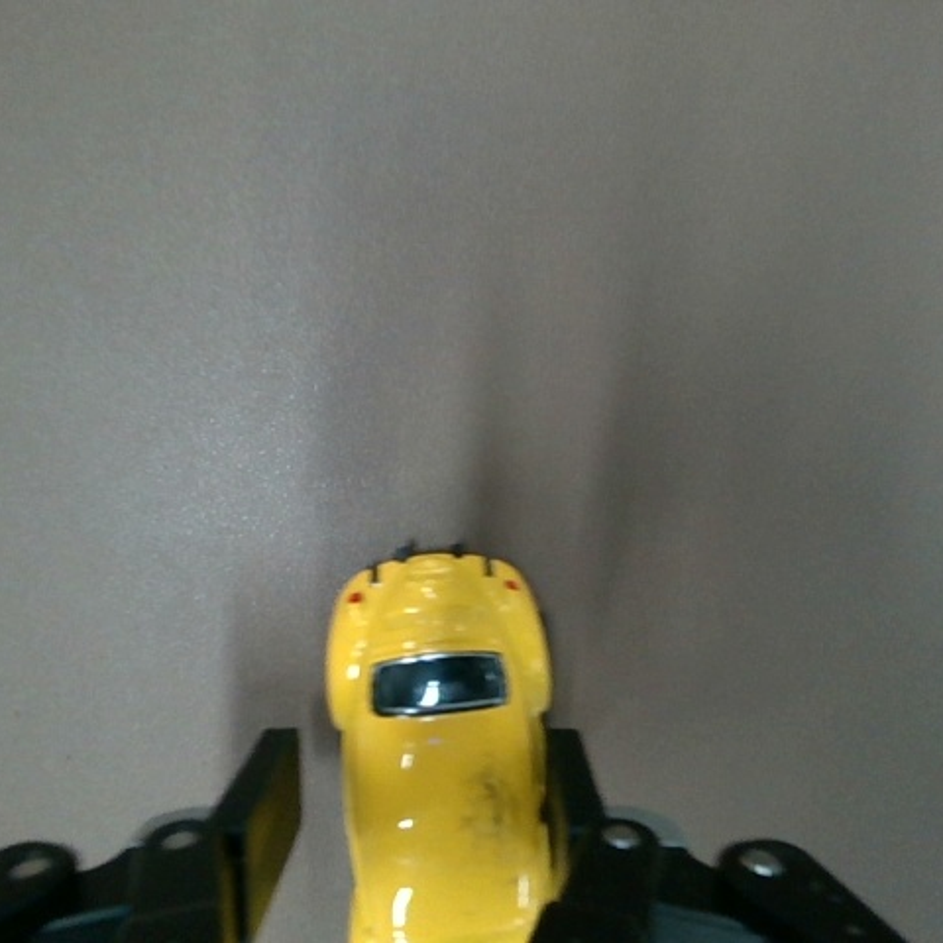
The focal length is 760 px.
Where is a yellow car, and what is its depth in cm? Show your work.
Pixel: (441, 668)
Edge pixels: (343, 752), (543, 743)
Span in the image = sqrt((543 - 343)^2 + (752 - 743)^2) = 200 px
Actual span ≈ 3.7 cm
Depth = focal length * actual span / span in the image = 760 * 3.7 / 200 = 14.1 cm
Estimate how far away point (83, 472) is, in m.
0.165
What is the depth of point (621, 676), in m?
0.174
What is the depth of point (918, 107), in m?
0.168
